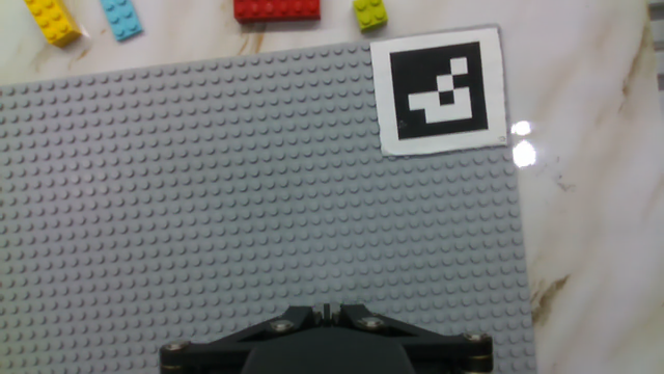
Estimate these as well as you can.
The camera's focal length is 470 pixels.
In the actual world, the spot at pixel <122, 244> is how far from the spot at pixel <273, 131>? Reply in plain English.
The straight-line distance between the spot at pixel <122, 244> and the spot at pixel <273, 131> is 109 millimetres.
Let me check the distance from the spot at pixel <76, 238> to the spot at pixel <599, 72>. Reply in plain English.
The distance of the spot at pixel <76, 238> from the spot at pixel <599, 72> is about 314 millimetres.
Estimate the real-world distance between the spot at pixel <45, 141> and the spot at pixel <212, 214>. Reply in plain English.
Taking depth into account, the spot at pixel <45, 141> and the spot at pixel <212, 214> are 105 millimetres apart.
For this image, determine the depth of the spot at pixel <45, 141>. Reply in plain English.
The scene depth at the spot at pixel <45, 141> is 273 millimetres.
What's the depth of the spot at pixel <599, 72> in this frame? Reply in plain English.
From the viewpoint of this photo, the spot at pixel <599, 72> is 265 millimetres away.
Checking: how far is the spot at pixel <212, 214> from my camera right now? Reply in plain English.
The camera sees the spot at pixel <212, 214> at a depth of 273 millimetres.
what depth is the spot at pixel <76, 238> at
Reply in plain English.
The scene depth at the spot at pixel <76, 238> is 275 millimetres.
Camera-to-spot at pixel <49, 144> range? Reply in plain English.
The camera's distance to the spot at pixel <49, 144> comes out to 275 millimetres.
